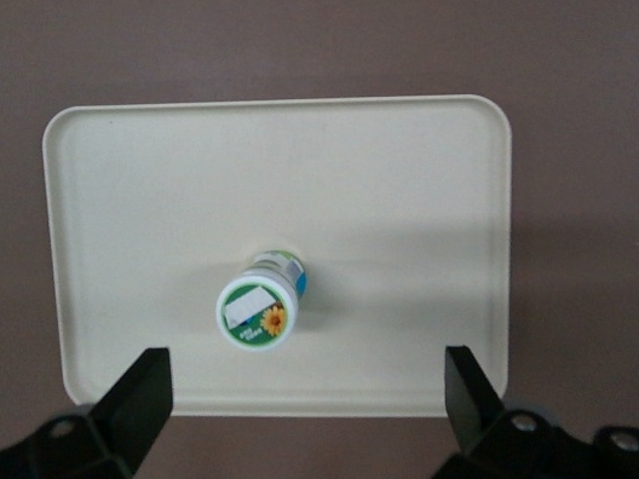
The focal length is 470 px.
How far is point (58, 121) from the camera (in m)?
0.378
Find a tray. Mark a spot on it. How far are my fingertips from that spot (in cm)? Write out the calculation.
Where the fingertips would meet: at (310, 349), depth: about 15.5 cm
Tray: at (384, 189), depth: about 37.7 cm
Forward = object depth - fingertip depth = 37.7 - 15.5 = 22.2 cm
Right of the fingertips: about 4.6 cm
Down from the fingertips: about -5.3 cm
Total distance = sqrt(forward^2 + right^2 + down^2) = sqrt(22.2^2 + 4.6^2 + (-5.3)^2) = 23.3 cm
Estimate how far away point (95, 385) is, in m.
0.402
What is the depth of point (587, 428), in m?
0.393
